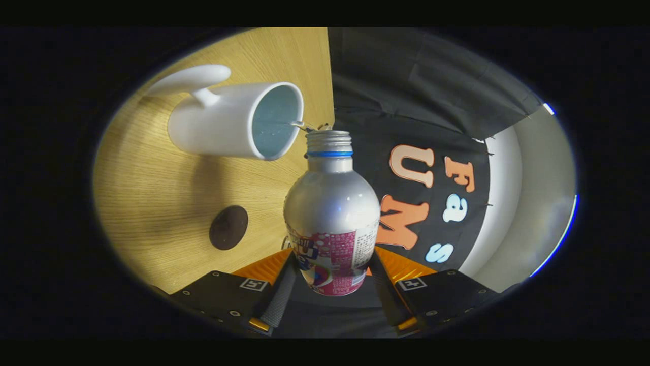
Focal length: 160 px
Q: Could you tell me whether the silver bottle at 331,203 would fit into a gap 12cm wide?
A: Yes.
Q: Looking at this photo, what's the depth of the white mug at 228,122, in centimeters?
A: Approx. 6.8cm.
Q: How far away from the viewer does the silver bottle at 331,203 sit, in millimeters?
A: Approx. 88mm.
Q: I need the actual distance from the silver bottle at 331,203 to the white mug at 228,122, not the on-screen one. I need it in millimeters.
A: Approx. 77mm.
